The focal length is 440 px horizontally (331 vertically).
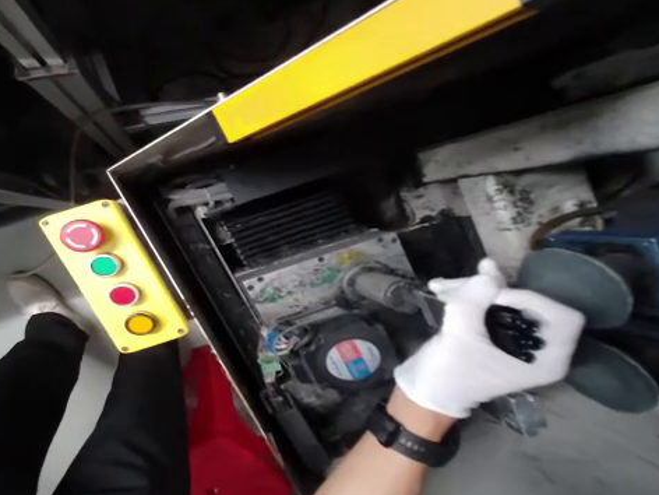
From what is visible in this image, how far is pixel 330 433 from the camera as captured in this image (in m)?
0.628

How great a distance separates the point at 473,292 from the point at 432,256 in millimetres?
329

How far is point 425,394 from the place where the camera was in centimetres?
33.4

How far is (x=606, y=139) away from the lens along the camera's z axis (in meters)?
0.410

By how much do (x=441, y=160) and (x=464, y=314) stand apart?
356 millimetres

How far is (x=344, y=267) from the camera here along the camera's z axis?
0.515 m

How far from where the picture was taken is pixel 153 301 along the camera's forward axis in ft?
1.281

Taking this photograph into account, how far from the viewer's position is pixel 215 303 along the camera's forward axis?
516 millimetres

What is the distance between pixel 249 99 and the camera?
24.9 centimetres

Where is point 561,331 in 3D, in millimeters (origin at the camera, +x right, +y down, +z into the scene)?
(139, 69, 308)

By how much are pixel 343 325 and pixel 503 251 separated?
0.899 ft

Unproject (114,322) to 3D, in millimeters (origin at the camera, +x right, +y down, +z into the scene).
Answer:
(-202, 93, 378)

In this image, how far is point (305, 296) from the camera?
0.504 m

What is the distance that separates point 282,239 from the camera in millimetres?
535

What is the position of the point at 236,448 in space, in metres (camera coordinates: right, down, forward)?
(-0.185, 0.532, 0.838)
